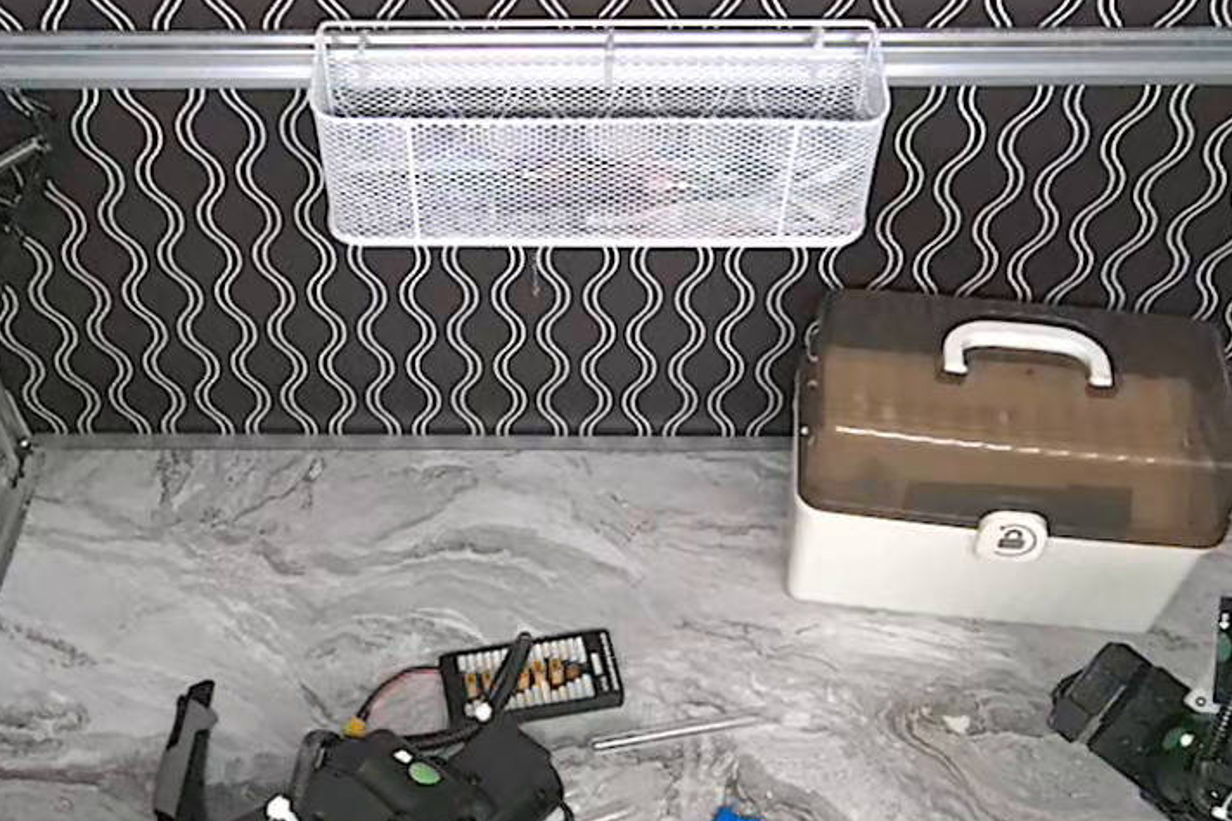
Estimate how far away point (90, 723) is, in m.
1.045
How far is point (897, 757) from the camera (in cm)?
102.4
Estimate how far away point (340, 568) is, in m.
1.135
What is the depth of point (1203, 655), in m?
1.092
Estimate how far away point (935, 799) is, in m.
0.998
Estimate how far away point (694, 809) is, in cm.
99.6
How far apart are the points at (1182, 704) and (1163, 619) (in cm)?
33.0
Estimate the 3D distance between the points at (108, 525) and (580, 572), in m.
0.431
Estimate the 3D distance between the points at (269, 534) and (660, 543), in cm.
35.3
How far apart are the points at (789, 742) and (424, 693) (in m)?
0.298
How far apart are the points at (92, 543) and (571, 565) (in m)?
0.431
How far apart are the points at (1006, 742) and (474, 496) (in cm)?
51.1
